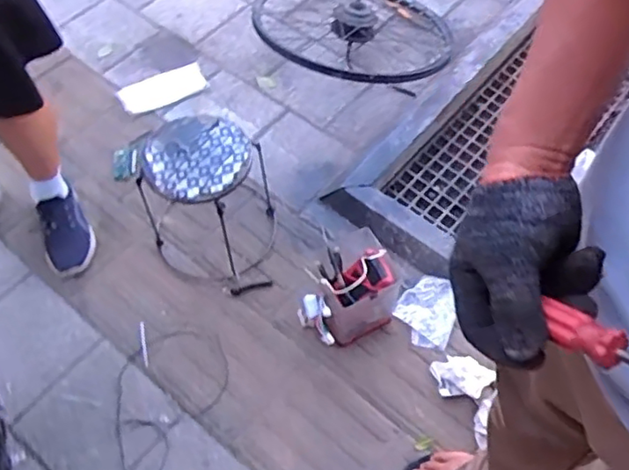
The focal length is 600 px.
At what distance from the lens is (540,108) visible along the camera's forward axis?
407mm

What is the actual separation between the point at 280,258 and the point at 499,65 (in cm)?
85.2

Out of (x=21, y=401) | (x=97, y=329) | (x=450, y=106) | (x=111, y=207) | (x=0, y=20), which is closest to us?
(x=0, y=20)

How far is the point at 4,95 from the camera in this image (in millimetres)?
1052

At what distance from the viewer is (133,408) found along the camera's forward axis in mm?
1198

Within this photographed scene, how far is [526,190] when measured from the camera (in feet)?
1.28

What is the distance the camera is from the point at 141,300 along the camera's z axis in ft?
4.36

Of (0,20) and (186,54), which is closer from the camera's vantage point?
(0,20)

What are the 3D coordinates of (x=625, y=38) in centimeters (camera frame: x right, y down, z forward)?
(20.0, -12.7, 38.5)

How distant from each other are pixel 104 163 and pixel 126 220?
0.18 meters

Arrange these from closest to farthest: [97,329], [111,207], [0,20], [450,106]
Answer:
[0,20] → [97,329] → [111,207] → [450,106]

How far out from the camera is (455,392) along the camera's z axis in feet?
3.97

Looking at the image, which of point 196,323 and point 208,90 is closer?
point 196,323

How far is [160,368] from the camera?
3.979ft

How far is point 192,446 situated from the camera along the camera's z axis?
1174 mm

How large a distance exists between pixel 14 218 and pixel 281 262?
0.64 metres

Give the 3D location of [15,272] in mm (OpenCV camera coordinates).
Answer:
(-656, 83, 1318)

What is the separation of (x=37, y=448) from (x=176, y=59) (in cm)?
107.2

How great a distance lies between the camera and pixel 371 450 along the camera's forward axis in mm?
1163

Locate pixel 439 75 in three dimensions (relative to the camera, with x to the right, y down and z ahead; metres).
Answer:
(0.341, -0.437, 1.631)

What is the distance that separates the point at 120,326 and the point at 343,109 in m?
0.79

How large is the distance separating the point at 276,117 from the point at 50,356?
2.604 ft

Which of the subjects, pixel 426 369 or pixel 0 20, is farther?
pixel 426 369
